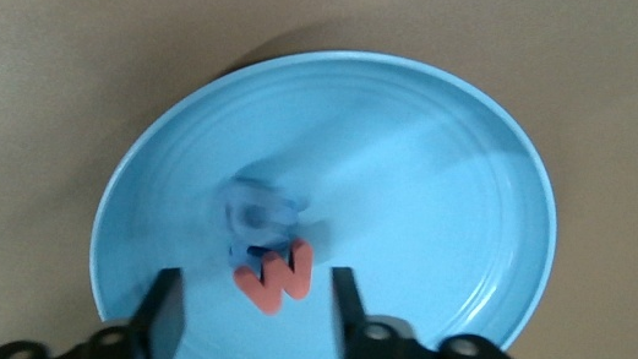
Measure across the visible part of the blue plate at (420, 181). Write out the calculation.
True span ~ 18.8 cm
Edge pixels: (93, 292), (539, 158)
Span in the image = sqrt((539 - 93)**2 + (292 - 158)**2) = 466 px
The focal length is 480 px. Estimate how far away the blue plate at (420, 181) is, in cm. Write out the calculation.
Depth = focal length * true span / span in the image = 480 * 18.8 / 466 = 19.4 cm
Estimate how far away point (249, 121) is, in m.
0.195
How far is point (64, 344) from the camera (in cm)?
24.1
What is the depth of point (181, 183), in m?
0.202
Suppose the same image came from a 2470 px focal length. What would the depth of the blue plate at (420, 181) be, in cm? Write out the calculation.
Depth = focal length * true span / span in the image = 2470 * 18.8 / 466 = 99.6 cm
